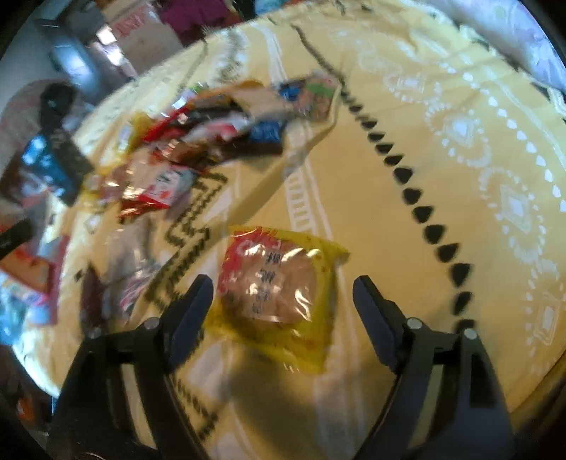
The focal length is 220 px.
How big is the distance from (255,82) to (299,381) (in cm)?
35.1

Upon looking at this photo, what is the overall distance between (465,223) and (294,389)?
163 millimetres

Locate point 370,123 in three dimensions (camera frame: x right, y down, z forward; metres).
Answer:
(0.095, -0.105, 0.195)

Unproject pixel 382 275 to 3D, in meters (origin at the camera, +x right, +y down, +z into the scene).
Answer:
(0.066, 0.032, 0.124)

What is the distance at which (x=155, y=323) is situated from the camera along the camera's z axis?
2.61 inches

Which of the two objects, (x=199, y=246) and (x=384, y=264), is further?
(x=199, y=246)

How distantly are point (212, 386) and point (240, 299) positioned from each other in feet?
0.237

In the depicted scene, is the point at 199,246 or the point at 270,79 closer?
the point at 199,246

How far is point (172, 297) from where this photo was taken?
15.7 cm

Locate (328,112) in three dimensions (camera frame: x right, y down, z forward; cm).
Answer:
(5.6, -12.7, 21.9)

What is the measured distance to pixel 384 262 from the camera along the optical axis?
0.421 ft

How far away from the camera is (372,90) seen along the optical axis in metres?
0.219

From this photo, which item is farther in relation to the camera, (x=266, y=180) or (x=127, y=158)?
(x=127, y=158)

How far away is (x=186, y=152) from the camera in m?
0.223

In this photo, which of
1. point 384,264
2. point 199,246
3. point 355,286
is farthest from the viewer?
point 199,246

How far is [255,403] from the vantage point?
0.102 metres

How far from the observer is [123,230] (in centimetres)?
21.4

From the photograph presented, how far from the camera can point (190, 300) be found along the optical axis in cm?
8.1

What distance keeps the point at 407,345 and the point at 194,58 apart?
902 millimetres

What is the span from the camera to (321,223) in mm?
159

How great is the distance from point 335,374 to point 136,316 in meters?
0.174

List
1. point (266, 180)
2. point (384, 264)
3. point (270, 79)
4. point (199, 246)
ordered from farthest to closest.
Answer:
point (270, 79) > point (266, 180) > point (199, 246) > point (384, 264)

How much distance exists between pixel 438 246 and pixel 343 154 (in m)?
0.115
